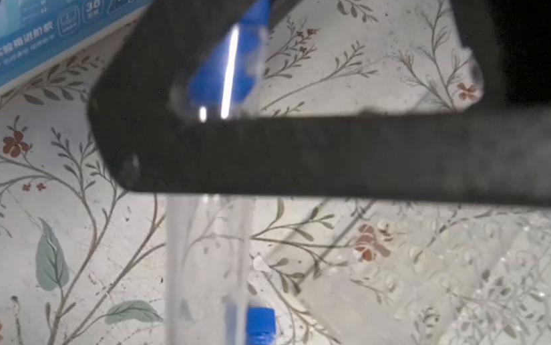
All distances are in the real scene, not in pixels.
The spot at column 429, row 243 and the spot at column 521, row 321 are 5.3 cm apart.
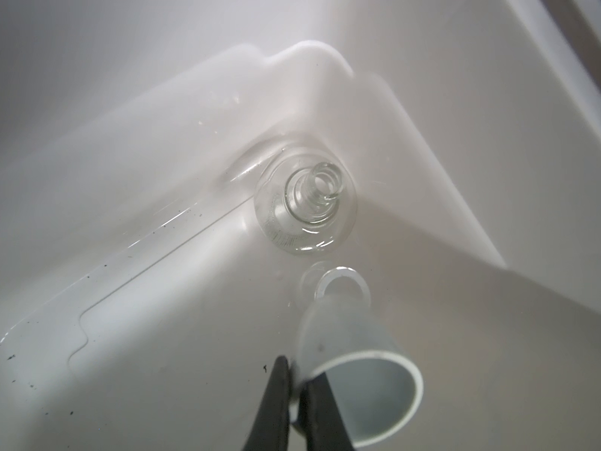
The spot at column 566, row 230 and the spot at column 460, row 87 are 6.9 cm apart.
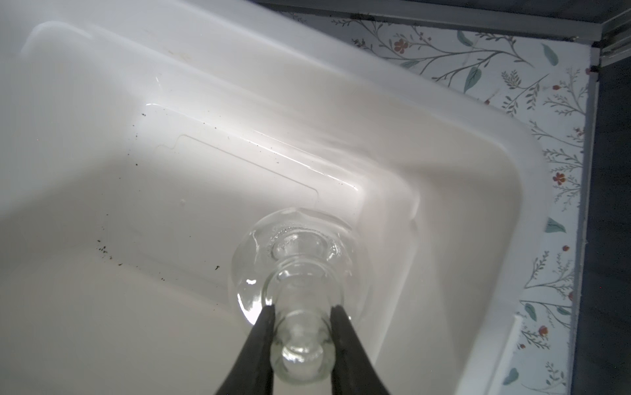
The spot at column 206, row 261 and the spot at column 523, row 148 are 28.2 cm apart.
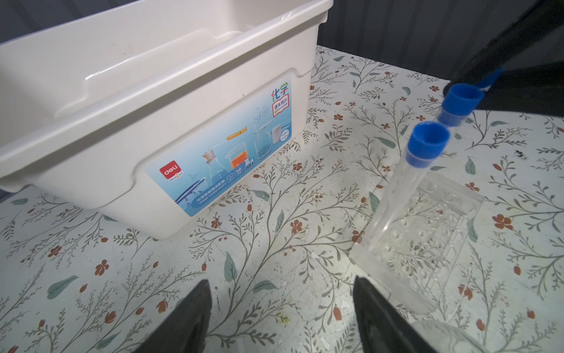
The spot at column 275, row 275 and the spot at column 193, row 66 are 20.0 cm apart.
